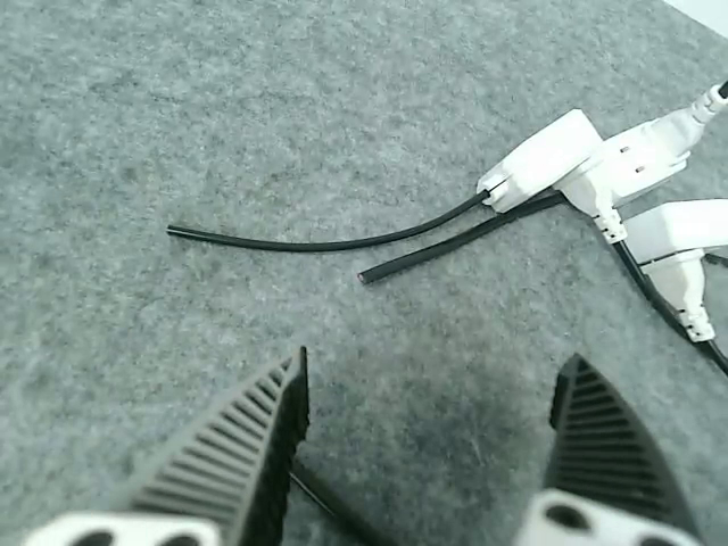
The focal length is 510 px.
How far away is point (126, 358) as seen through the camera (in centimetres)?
16.1

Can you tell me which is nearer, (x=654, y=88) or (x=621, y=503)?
(x=621, y=503)

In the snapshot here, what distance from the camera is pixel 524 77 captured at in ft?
0.918

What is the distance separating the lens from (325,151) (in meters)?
0.219

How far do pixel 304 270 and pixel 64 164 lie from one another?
9.3cm

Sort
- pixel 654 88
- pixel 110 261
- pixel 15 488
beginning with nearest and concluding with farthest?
1. pixel 15 488
2. pixel 110 261
3. pixel 654 88

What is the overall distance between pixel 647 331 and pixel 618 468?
0.166 metres

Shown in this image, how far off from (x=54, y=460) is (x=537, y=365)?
0.549 ft

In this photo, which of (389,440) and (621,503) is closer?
(621,503)

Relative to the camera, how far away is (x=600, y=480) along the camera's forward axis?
0.266 feet

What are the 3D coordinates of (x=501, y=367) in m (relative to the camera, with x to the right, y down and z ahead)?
(0.054, 0.036, 0.198)

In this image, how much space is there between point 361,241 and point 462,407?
7.3cm

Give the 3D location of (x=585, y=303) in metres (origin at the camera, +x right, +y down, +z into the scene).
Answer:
(0.097, 0.012, 0.223)

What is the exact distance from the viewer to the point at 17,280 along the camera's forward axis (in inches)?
6.38

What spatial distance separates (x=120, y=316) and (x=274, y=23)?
6.23 inches

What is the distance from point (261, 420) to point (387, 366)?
0.093 meters

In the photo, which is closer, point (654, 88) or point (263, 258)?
point (263, 258)

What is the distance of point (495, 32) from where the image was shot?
0.290 meters

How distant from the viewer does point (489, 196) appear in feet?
0.710

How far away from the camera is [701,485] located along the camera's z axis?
200mm

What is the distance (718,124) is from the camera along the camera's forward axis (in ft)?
1.033

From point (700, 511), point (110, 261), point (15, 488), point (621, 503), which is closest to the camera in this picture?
point (621, 503)

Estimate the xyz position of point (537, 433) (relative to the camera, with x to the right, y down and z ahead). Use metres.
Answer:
(0.065, 0.059, 0.190)
